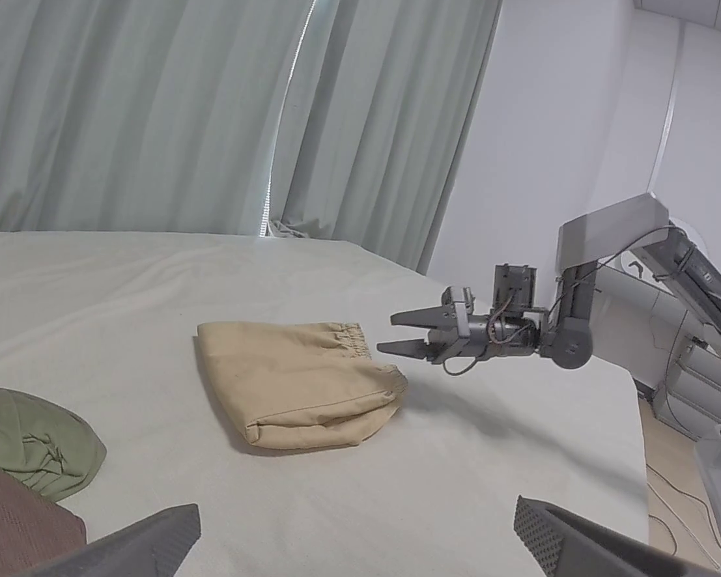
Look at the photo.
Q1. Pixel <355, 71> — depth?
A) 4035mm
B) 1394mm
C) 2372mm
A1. B

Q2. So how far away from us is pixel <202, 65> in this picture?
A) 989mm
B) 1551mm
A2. A

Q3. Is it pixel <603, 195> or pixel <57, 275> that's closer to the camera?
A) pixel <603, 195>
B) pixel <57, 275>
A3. B

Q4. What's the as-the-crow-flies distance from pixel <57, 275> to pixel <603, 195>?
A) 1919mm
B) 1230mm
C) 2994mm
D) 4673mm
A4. C

